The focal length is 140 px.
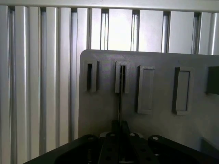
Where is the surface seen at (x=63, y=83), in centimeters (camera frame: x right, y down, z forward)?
(-6.1, 0.0, 17.8)

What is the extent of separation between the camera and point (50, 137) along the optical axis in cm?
18.3

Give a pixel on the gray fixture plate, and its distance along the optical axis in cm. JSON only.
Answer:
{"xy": [102, 113], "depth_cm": 17.2}

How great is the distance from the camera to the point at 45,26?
176 mm

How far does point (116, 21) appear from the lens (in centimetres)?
17.2

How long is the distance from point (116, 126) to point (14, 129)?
0.15 meters

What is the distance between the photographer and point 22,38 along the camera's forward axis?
0.17 metres

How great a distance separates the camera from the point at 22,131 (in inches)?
7.15

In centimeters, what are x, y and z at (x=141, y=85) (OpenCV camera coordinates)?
(3.9, 0.2, 16.0)

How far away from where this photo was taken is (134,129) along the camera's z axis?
173 mm

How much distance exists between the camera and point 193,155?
0.08m

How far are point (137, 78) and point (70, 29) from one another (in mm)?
107

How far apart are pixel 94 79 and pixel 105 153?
0.08 metres

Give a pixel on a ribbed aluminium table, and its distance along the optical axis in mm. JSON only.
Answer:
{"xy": [40, 85], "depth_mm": 180}

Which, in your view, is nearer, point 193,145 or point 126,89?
point 126,89

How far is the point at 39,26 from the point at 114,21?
0.321 ft

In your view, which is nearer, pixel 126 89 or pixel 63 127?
pixel 126 89

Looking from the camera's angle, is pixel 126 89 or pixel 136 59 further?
pixel 136 59

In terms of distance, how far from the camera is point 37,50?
0.17m
